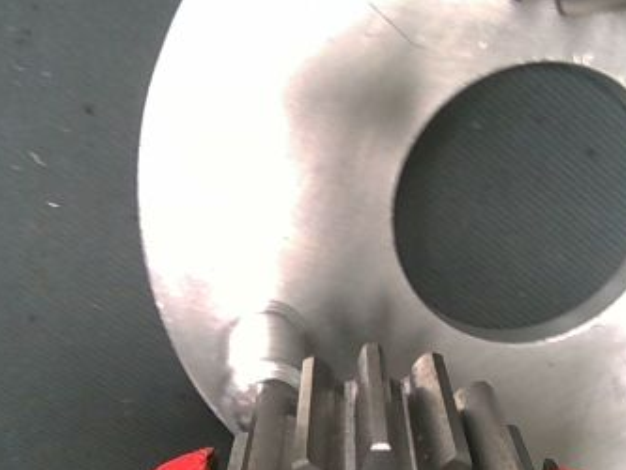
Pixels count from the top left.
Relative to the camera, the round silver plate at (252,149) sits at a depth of 0.129 m.
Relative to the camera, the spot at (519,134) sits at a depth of 0.138 m.
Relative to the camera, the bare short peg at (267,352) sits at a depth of 0.111 m.
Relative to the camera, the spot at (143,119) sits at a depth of 0.127 m.
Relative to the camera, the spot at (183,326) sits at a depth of 0.136 m.
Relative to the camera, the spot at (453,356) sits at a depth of 0.141 m.
